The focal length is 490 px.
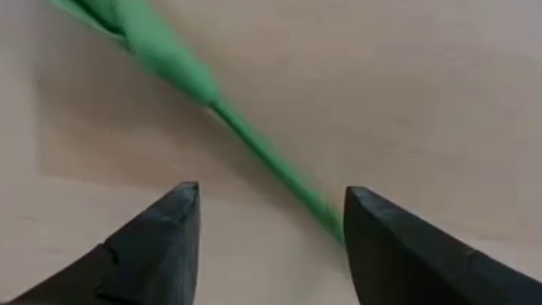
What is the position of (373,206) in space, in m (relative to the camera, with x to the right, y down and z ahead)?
(0.019, 0.010, 0.096)

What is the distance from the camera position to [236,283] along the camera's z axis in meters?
0.13

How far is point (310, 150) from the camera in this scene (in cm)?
11.1

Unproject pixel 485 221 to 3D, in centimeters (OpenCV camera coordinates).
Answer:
(5.0, 1.6, 11.8)

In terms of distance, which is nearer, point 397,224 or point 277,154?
point 397,224

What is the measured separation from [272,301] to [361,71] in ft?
0.21

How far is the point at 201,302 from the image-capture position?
0.426 ft

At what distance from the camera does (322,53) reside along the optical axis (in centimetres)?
10.2

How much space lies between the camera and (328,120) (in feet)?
0.35

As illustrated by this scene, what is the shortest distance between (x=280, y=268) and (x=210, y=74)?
5.2cm

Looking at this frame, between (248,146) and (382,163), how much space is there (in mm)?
30

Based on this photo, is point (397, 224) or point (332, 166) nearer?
point (397, 224)

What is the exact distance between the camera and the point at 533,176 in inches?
4.45

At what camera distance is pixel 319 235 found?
0.12 m

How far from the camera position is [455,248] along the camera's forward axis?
7.9 cm

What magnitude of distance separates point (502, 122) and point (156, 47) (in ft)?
0.25

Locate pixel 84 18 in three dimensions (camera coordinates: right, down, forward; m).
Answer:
(-0.038, -0.027, 0.096)

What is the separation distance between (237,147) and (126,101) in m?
0.03

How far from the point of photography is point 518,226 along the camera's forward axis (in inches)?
4.65
